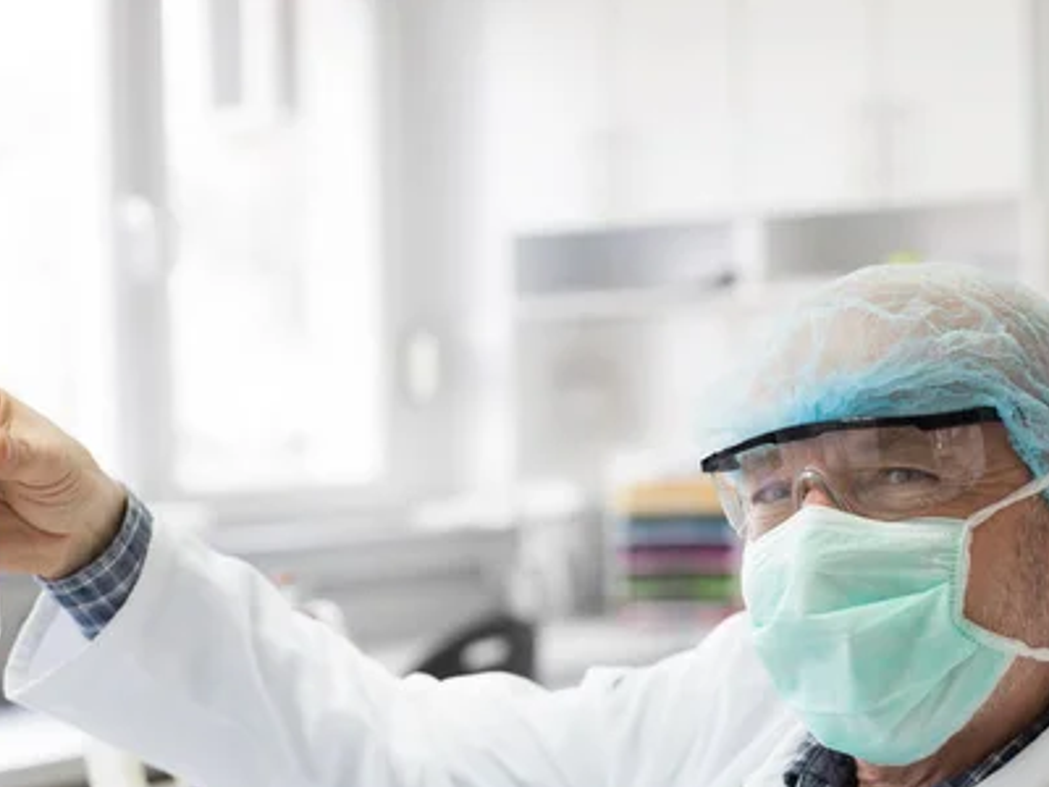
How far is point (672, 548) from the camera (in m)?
3.844
